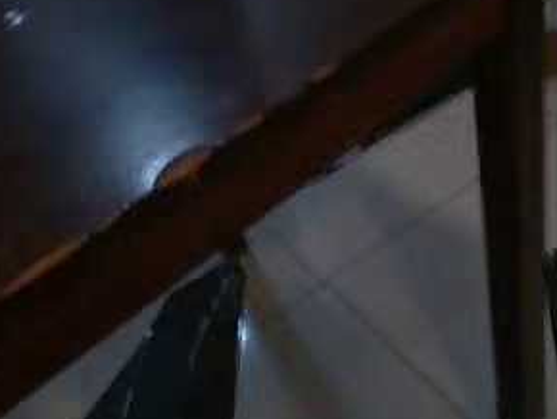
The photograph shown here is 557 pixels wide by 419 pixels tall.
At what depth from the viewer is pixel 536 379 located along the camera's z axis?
785mm

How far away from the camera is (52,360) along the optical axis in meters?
0.35

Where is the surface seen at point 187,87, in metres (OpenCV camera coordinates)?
(-0.046, -0.063, 0.406)

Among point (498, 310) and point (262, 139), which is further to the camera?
point (498, 310)

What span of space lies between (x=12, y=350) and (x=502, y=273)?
47.9cm

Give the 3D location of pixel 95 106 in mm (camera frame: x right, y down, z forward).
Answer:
(-94, -53, 408)

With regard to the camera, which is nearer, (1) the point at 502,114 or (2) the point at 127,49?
(2) the point at 127,49

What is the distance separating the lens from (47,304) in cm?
33.1

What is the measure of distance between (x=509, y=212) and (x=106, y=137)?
14.65 inches

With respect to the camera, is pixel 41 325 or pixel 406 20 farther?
pixel 406 20

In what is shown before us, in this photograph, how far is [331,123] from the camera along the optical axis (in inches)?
16.23

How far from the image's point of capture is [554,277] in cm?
10.7

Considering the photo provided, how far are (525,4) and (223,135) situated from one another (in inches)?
10.13

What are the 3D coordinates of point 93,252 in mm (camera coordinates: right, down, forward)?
(-77, 18, 335)

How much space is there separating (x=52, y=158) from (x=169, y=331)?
0.999 ft

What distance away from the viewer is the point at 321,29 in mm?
427

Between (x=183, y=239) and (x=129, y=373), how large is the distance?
0.28 meters

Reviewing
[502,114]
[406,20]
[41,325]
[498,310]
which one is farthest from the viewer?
[498,310]

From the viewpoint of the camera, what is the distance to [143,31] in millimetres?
466

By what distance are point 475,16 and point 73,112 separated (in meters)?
0.24

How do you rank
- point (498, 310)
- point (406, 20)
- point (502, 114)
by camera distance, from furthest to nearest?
point (498, 310) → point (502, 114) → point (406, 20)

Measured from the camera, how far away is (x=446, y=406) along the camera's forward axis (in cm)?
96.4

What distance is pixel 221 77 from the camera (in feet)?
1.33
